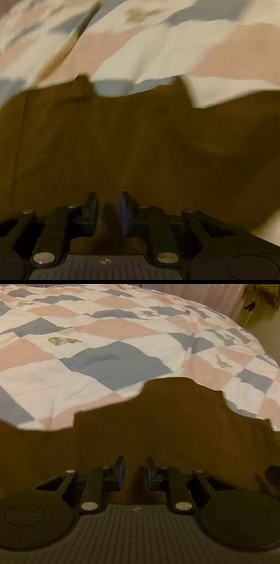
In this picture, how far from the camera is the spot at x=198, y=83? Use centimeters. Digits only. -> 21.8
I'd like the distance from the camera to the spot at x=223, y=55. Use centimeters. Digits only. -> 23.0
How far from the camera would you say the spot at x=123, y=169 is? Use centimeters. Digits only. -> 18.0
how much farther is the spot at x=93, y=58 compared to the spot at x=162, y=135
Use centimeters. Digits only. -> 11.3
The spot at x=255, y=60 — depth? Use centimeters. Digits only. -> 21.5
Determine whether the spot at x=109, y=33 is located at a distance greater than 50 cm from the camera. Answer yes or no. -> no
